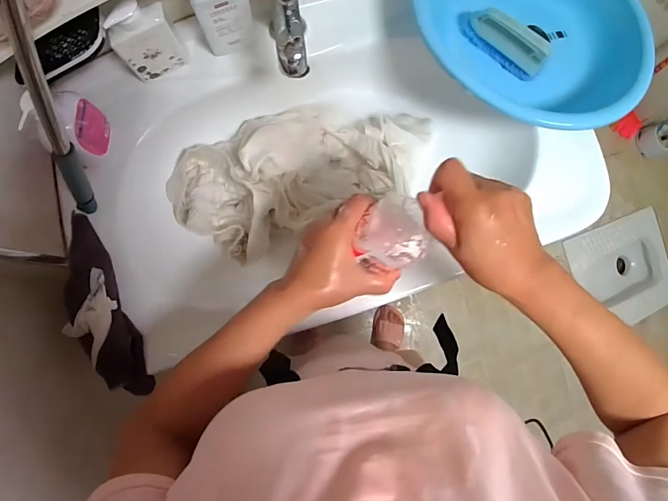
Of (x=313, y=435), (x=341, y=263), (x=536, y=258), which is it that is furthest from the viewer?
(x=341, y=263)

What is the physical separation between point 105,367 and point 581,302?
56.2 centimetres

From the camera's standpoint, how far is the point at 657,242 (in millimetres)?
1341

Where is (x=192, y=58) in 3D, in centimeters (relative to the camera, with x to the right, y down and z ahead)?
(-21.3, -28.3, 55.9)

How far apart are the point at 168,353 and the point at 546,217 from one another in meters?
0.54

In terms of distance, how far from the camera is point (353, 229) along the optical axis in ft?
1.30

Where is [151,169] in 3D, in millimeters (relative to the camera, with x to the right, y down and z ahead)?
(-270, -120, 579)

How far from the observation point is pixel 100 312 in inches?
19.19

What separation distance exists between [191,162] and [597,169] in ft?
2.06

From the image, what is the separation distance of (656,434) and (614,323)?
10.7cm

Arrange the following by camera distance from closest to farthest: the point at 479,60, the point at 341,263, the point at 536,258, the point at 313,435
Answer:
1. the point at 313,435
2. the point at 536,258
3. the point at 341,263
4. the point at 479,60

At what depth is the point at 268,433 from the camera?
271 millimetres

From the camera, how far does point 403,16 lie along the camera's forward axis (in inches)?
23.46

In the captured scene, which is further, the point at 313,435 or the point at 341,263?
the point at 341,263

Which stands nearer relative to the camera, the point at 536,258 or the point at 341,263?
the point at 536,258

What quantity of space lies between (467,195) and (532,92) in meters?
0.37

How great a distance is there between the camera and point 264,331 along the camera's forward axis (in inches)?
15.51

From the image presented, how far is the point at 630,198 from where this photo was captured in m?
1.43

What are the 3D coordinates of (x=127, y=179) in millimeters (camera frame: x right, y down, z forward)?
(-303, -103, 563)

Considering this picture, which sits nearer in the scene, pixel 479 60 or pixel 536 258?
pixel 536 258

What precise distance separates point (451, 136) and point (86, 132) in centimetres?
55.5

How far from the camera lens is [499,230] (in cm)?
30.7

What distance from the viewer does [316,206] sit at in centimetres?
63.1
